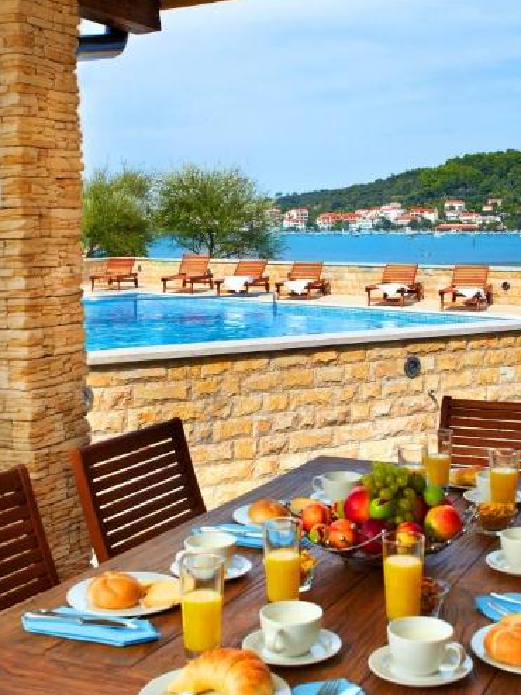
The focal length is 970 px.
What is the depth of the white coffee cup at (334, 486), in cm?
273.0
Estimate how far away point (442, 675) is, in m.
1.635
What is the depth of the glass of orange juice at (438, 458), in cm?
269.5
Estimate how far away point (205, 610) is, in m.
1.695
